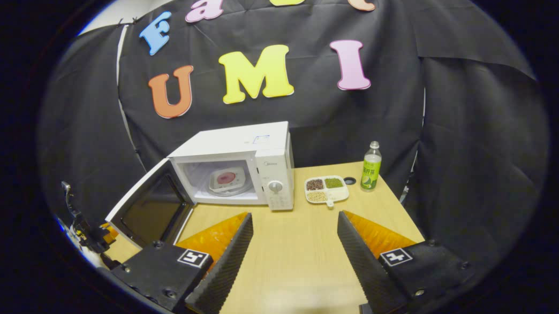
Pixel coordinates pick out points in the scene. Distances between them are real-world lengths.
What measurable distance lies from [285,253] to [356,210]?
0.282 metres

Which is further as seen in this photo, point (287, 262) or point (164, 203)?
point (164, 203)

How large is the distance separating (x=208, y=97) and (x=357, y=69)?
77.1 centimetres

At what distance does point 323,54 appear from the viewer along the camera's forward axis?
664 mm

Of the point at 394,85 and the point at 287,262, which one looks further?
the point at 394,85

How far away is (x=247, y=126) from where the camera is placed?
725 millimetres

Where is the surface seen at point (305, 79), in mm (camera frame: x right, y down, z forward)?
(122, -423, 739)

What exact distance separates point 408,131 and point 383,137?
18.2 centimetres

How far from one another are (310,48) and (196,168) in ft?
2.697

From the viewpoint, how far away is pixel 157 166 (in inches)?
18.68

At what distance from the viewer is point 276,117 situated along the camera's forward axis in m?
0.838

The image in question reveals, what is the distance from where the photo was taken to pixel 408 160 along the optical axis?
86.5 cm

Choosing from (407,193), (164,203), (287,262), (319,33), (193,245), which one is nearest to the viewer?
(193,245)

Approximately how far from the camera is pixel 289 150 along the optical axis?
1.890 ft

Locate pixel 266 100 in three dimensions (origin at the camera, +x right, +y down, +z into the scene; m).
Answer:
(-0.068, -0.320, 0.806)

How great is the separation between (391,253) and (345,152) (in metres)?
0.870

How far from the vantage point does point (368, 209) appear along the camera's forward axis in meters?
0.495

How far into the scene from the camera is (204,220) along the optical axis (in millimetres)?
548

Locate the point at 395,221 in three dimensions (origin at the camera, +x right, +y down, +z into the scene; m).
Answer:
(0.362, 0.241, 0.410)

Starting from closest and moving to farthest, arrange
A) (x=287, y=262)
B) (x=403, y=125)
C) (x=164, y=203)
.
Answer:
(x=287, y=262) → (x=164, y=203) → (x=403, y=125)

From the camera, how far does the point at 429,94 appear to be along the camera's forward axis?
58.8 centimetres

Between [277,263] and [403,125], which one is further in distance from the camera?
[403,125]

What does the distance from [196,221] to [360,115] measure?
36.16 inches
